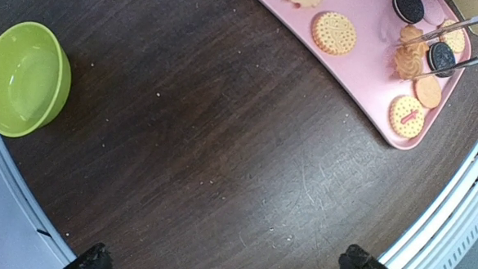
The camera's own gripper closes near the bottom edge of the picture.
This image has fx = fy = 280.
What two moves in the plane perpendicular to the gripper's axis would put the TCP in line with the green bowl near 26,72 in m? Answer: Move 0.223 metres left and 0.034 metres up.
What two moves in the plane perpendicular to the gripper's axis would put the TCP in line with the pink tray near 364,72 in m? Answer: Move 0.150 metres right and 0.025 metres up.
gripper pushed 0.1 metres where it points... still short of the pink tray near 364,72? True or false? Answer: True
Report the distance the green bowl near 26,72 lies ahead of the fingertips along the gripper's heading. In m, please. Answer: That'd be 0.185 metres.
